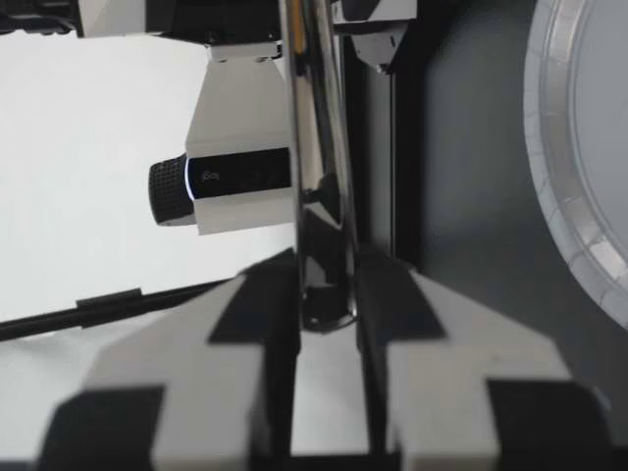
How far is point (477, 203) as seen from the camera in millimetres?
552

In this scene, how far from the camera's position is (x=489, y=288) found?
56.0cm

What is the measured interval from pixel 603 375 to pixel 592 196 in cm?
12.4

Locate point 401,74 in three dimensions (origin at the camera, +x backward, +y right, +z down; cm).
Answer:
(-64.1, 7.0, -16.2)

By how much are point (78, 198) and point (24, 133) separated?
107mm

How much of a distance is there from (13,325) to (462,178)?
62.7 cm

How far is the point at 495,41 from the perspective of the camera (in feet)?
1.563

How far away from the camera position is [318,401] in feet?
2.506

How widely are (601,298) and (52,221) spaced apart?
0.720 meters

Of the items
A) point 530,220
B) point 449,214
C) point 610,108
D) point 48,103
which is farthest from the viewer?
point 48,103

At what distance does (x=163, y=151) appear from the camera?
2.869 feet

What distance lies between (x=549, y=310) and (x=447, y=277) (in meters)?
0.176

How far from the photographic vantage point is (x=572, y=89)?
0.396m

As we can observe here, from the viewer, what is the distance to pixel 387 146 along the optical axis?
72.2 cm

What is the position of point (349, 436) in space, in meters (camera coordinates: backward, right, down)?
(-0.730, 0.019, 0.238)

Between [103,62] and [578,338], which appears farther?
[103,62]

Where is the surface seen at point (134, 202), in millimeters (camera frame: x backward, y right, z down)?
(-875, -277, -41)

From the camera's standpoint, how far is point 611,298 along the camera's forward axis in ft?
1.251

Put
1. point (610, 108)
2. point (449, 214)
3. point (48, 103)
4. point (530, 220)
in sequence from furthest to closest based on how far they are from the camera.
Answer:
point (48, 103) > point (449, 214) > point (530, 220) > point (610, 108)

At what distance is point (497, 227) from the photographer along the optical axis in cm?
52.5

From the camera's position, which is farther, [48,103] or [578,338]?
[48,103]

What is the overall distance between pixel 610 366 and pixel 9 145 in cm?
76.4

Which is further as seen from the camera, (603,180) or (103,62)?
(103,62)
